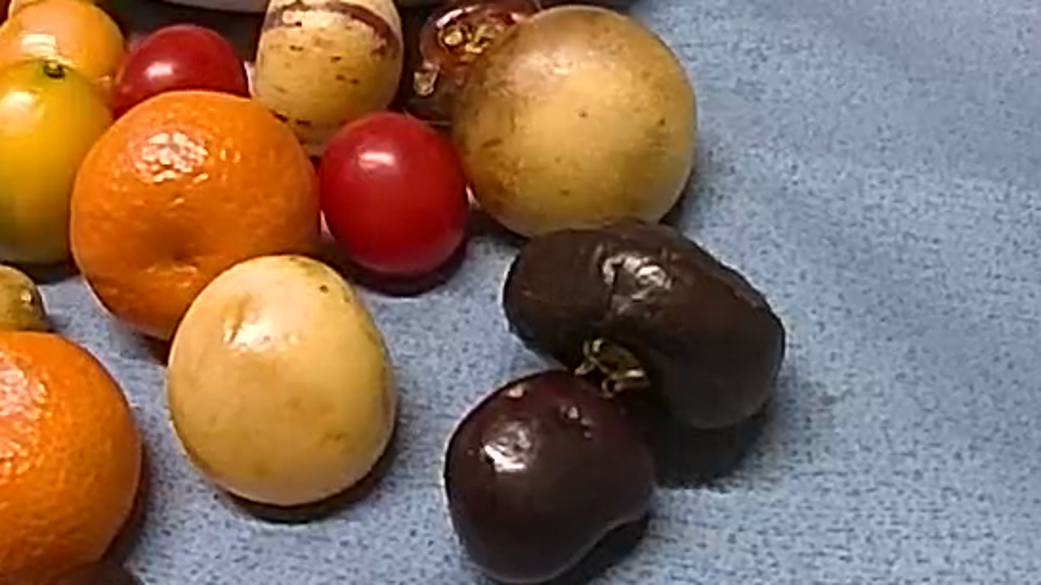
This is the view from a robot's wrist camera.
distance from camera to the dark purple round fruit at <549, 463>? Tell me briefly.
Answer:
Approximately 16 cm.
In the real world, how wide is the dark purple round fruit at <549, 463>? Tell me briefly.
Answer:
I'd estimate 3 cm.
